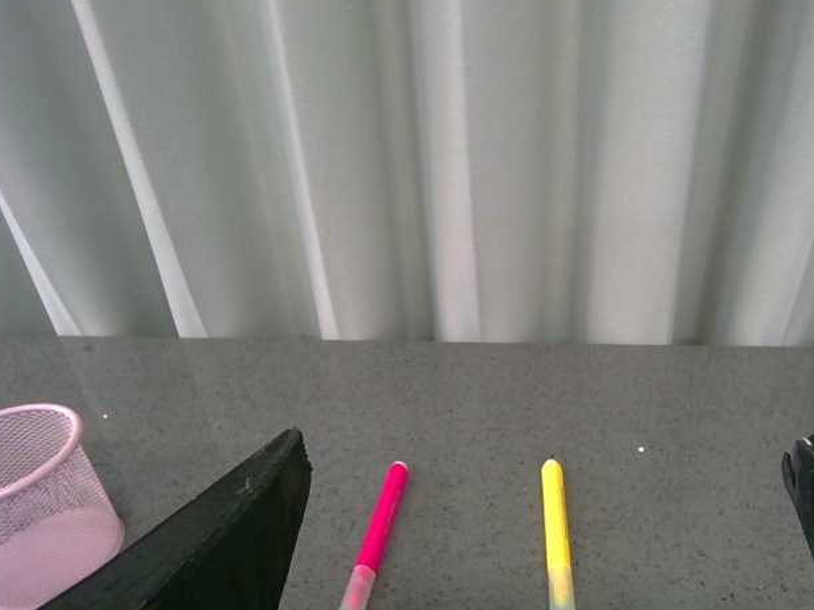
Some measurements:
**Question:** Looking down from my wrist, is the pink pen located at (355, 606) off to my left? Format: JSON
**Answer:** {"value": true}

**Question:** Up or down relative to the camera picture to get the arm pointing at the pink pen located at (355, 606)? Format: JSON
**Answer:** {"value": "down"}

